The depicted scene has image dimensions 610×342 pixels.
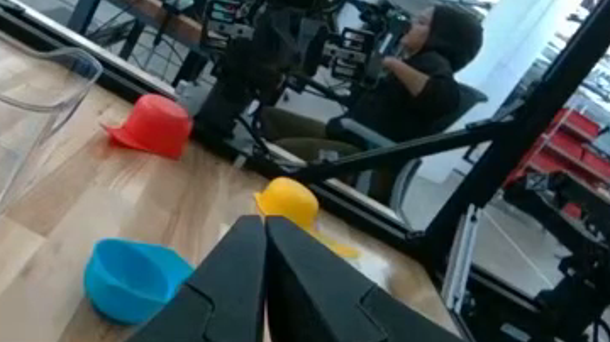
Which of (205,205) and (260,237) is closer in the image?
(260,237)

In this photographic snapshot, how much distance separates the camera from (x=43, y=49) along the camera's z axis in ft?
2.283

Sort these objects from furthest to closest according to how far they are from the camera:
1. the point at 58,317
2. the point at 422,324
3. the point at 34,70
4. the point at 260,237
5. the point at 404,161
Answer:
the point at 404,161, the point at 34,70, the point at 58,317, the point at 260,237, the point at 422,324

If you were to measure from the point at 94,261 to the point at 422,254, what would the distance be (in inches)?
22.86

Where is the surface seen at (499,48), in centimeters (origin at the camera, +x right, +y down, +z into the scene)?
(161.0, -104.4, 489.2)

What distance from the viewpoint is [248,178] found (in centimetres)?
72.9

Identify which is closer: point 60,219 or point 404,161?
point 60,219

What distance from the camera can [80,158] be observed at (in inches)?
20.14

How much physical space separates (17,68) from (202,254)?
1.097ft

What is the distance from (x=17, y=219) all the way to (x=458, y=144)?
579 millimetres

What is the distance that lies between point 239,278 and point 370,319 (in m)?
0.019

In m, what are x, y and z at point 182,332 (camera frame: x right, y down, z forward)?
(-0.014, 0.018, 0.061)

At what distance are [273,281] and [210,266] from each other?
1.3 centimetres

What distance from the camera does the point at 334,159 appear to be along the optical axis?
2.609 ft

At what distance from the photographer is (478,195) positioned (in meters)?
0.799

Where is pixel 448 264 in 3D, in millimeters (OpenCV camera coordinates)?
(196, 131, 816)

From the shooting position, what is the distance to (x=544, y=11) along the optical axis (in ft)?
15.728

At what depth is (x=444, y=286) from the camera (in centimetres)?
76.6

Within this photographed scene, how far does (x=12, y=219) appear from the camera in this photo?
37.5 cm

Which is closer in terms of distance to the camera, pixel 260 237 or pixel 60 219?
pixel 260 237

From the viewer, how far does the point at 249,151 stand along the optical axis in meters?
0.759

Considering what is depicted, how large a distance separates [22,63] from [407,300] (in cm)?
54.8

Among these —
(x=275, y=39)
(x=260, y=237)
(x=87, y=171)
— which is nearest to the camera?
(x=260, y=237)
